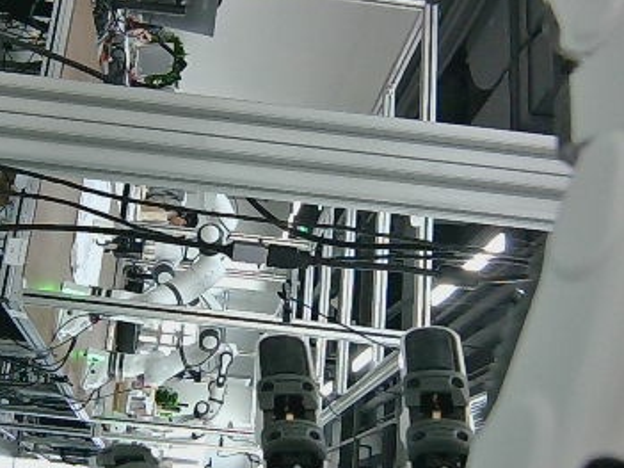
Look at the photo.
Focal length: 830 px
I want to know how far the point at (562, 20) is from the camera.
Depth: 13.8 cm.
Can you tell how far the point at (557, 324) is from the camera?
It's about 11.0 cm away.
Range to the point at (379, 127)?
That's 56.6 cm.
Tell me which of the point at (585, 209) and the point at (150, 180) sits nearer to the lens.
Going with the point at (585, 209).
